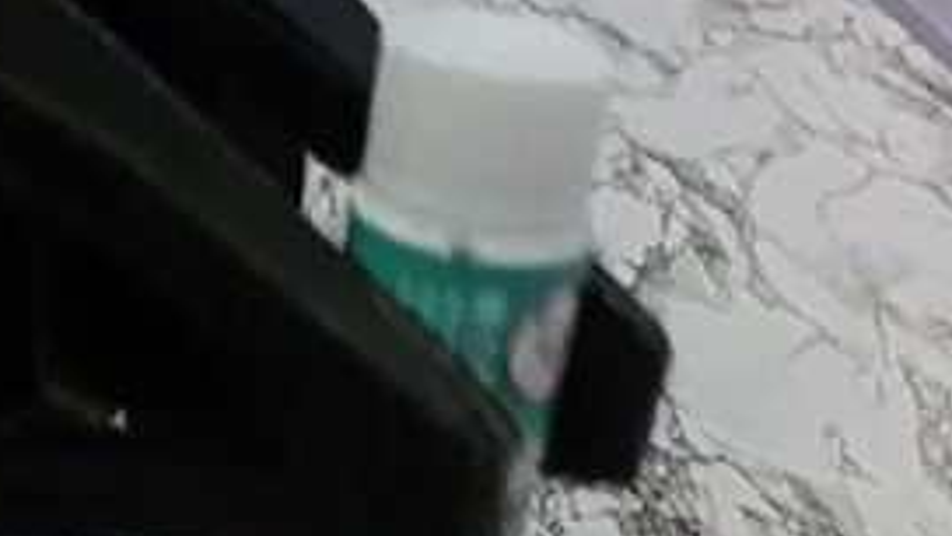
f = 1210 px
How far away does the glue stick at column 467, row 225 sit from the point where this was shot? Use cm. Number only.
8.6
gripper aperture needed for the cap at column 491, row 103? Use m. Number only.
0.017
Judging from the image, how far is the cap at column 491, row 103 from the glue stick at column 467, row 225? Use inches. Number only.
0.4
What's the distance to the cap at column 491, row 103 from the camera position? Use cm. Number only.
8.2
